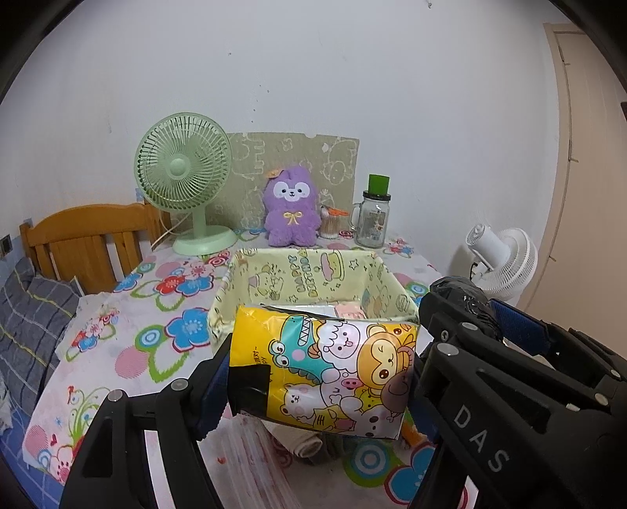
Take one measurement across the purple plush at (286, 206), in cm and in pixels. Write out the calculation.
Physical span ~ 12.5 cm
Endpoints: (266, 208), (316, 205)
Span in pixels = sqrt((316 - 266)**2 + (208 - 205)**2) = 50 px
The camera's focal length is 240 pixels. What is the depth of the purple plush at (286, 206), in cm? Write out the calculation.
Distance = focal length * physical span / span in pixels = 240 * 12.5 / 50 = 60.0 cm
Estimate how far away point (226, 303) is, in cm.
23.0
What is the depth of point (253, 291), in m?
0.335
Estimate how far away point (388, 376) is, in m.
0.081
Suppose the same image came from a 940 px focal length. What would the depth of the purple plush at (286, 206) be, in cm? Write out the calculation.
Distance = focal length * physical span / span in pixels = 940 * 12.5 / 50 = 235.0 cm
